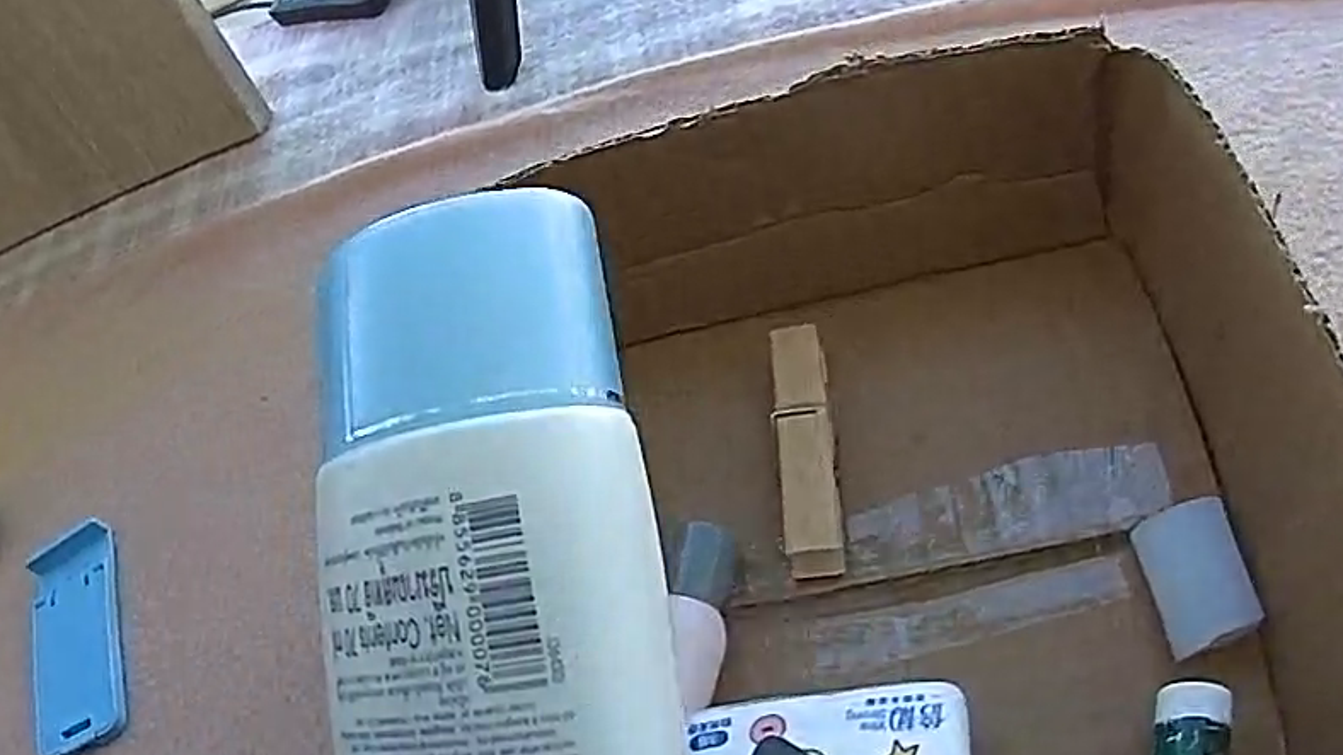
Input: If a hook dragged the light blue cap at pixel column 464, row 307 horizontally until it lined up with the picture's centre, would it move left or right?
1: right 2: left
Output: 1: right
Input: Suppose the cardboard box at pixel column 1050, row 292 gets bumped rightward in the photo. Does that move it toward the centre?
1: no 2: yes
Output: 1: no
